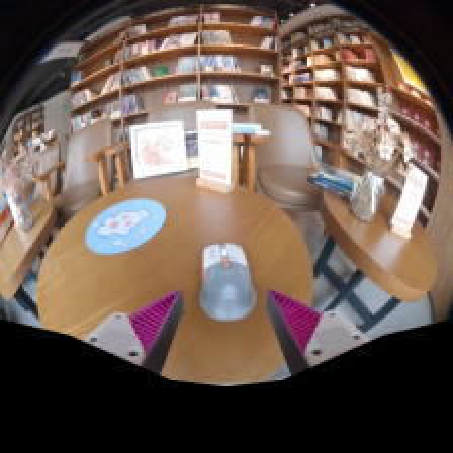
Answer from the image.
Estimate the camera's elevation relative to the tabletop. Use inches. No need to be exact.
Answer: 8
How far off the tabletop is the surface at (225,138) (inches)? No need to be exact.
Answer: 6
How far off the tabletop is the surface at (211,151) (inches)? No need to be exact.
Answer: 4
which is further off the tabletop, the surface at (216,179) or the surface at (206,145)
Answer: surface at (206,145)
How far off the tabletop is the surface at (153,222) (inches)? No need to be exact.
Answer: 0
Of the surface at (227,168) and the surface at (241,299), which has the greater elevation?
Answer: surface at (227,168)
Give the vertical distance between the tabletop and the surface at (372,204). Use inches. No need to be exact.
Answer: 2
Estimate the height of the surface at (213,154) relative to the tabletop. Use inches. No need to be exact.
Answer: 4
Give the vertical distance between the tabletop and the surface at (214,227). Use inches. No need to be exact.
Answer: 0
